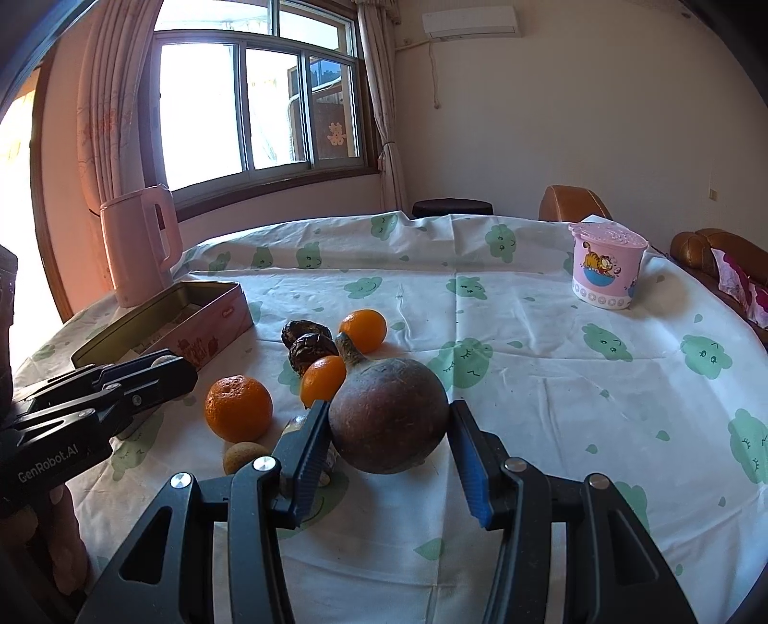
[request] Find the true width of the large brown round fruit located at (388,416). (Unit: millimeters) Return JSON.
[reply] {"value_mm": 43}
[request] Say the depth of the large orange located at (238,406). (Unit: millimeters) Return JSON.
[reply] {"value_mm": 155}
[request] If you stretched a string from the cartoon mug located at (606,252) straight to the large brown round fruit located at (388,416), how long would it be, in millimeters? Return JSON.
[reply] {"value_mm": 300}
